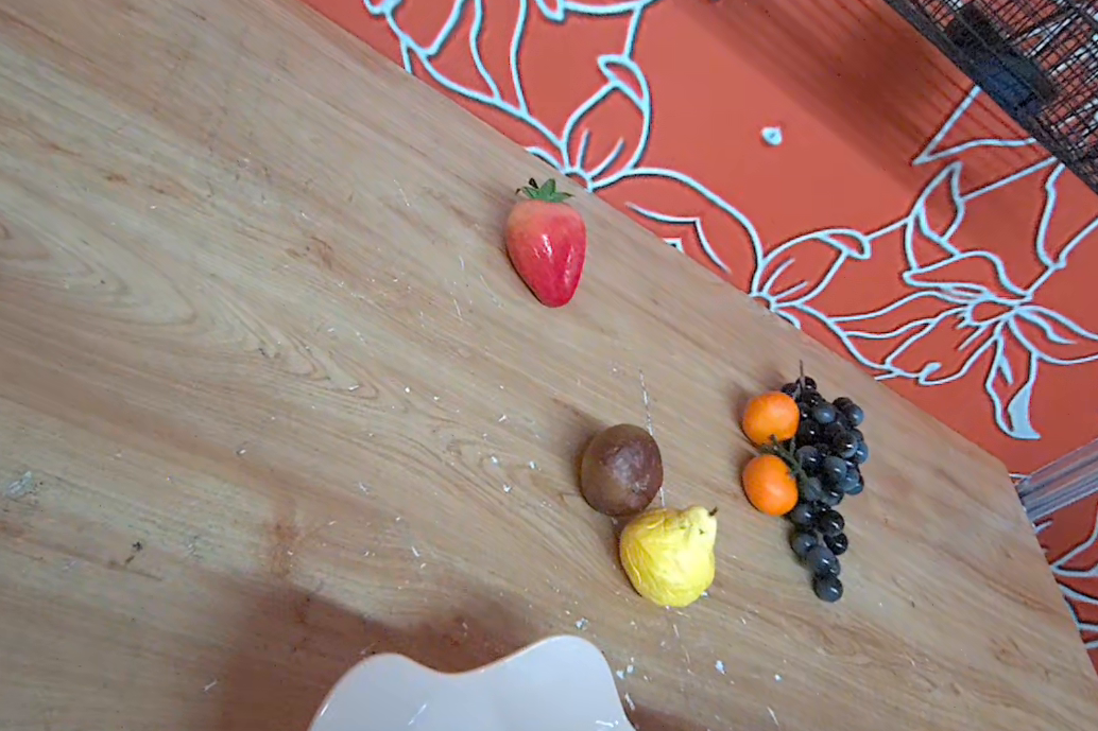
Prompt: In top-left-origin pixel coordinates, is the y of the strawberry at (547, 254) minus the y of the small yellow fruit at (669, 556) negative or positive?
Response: negative

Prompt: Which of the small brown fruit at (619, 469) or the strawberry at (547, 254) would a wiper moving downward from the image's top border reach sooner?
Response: the strawberry

